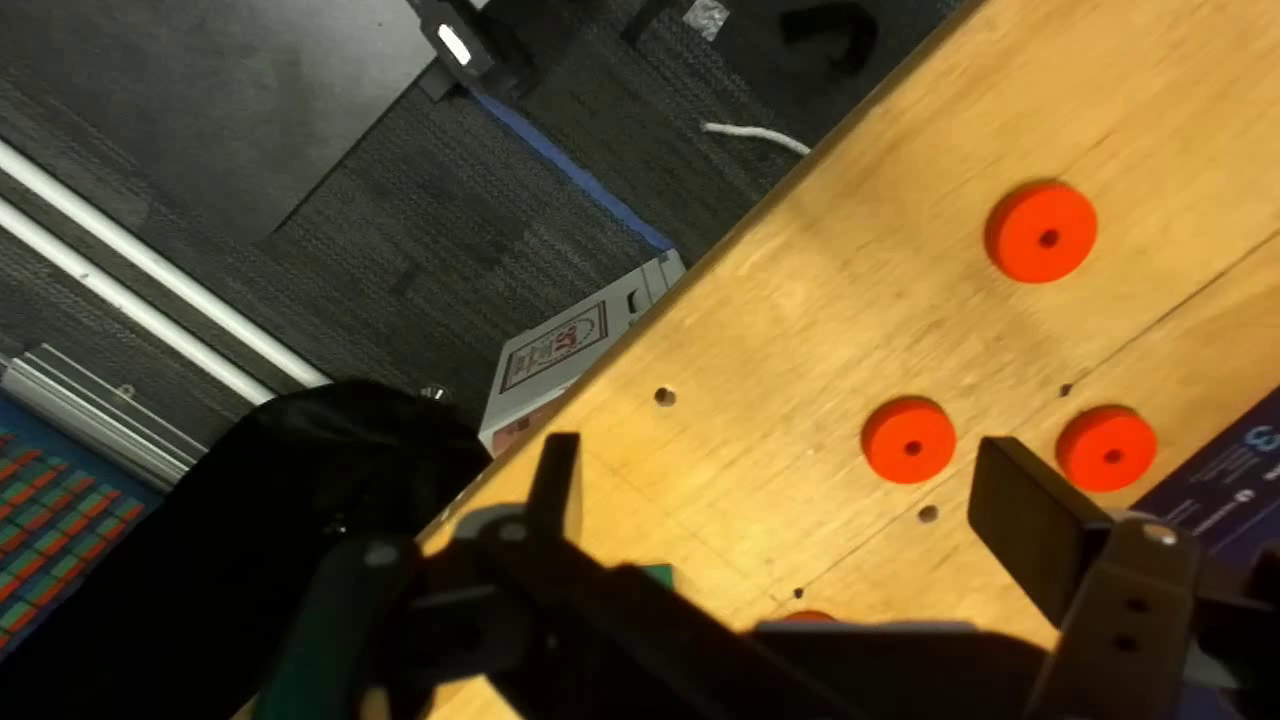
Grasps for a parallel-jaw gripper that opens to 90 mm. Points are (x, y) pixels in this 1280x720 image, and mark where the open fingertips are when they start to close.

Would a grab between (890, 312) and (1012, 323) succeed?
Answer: No

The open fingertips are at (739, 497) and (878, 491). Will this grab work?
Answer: No

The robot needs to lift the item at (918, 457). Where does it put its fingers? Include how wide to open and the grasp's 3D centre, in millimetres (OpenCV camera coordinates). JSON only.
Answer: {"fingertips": [[844, 473], [968, 399]], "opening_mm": 58, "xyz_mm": [109, 30, 306]}

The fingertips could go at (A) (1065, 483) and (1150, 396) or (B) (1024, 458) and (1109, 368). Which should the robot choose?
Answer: A

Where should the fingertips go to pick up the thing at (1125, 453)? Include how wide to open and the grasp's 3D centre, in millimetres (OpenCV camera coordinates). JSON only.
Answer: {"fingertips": [[1057, 483], [1159, 396]], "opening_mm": 53, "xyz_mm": [194, 32, 308]}

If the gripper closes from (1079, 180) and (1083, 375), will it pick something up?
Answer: No

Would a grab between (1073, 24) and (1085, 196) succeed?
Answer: No

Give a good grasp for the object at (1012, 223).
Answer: [[991, 300], [1086, 155]]

